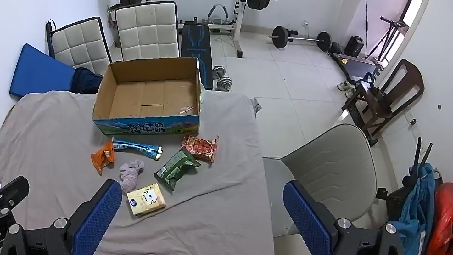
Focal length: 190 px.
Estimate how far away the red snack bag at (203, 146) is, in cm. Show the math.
Real size ≈ 10.2 cm
Endpoints: (183, 142), (216, 149)
Size in pixels = √((216 − 183)² + (149 − 142)²) = 34 px
Distance = focal length × real size ÷ size in pixels = 190 × 10.2 ÷ 34 = 57.0 cm
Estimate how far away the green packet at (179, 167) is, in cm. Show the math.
Real size ≈ 11.2 cm
Endpoints: (163, 183), (192, 155)
Size in pixels = √((192 − 163)² + (183 − 155)²) = 40 px
Distance = focal length × real size ÷ size in pixels = 190 × 11.2 ÷ 40 = 53.2 cm
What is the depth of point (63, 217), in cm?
43.9
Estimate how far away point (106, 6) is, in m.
1.651
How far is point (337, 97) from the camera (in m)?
1.775
